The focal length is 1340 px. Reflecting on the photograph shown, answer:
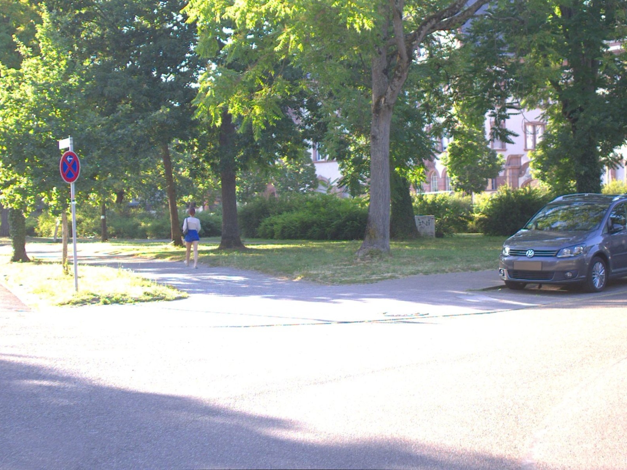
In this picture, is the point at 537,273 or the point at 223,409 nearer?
the point at 223,409

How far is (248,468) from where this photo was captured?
7.83m

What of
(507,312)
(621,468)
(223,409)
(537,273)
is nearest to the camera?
(621,468)

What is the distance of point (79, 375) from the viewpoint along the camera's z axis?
12389mm

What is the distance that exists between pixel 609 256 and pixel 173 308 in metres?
7.46

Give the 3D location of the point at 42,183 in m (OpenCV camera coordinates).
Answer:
(-6.29, -1.19, 30.99)

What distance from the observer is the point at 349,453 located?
832 centimetres

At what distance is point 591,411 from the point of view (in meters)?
9.73

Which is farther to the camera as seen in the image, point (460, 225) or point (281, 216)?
point (281, 216)

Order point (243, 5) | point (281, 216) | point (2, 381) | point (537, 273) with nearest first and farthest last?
1. point (2, 381)
2. point (537, 273)
3. point (243, 5)
4. point (281, 216)

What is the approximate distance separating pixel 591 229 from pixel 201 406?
14.4 meters

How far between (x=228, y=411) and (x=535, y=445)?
251cm

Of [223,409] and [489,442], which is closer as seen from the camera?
[489,442]

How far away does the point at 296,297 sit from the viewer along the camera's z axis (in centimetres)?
2333

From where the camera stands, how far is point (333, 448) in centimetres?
843

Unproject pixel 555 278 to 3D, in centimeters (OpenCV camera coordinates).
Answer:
(412, 73, 2294)

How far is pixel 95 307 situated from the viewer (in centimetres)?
2309

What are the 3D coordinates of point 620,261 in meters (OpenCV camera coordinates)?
(5.27, 0.46, 23.16)

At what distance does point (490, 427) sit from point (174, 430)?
215 cm

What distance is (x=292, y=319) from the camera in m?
19.6

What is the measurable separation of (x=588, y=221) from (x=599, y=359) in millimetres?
12497

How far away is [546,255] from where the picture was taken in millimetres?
22956

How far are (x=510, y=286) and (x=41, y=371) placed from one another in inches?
497
